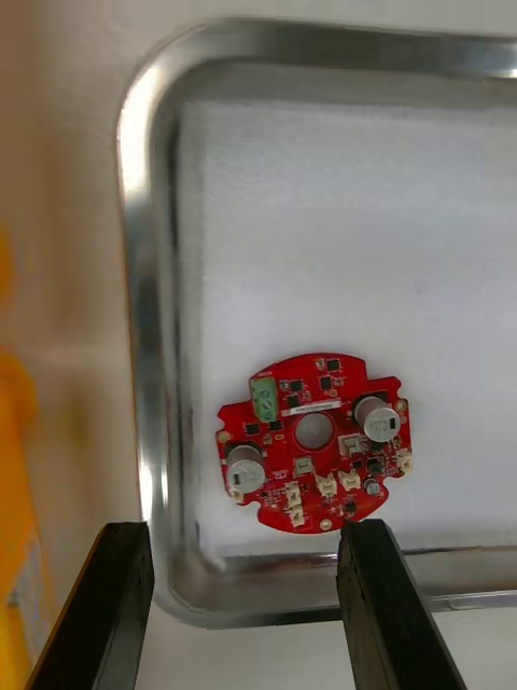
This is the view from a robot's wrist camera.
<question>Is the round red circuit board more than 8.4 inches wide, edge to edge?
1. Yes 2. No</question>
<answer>2.</answer>
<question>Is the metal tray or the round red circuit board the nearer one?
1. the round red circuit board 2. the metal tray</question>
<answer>2.</answer>
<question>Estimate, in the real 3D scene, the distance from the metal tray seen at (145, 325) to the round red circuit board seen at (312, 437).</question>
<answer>4 inches.</answer>
